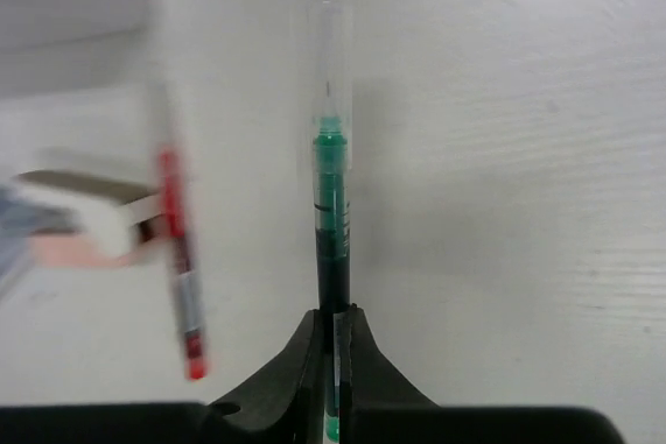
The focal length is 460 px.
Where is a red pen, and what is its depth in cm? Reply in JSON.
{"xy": [169, 166], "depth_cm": 20.7}
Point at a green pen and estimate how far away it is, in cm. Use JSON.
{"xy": [330, 20], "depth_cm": 16.9}
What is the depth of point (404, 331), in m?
0.20
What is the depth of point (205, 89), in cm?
19.1
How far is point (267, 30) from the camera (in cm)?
17.6
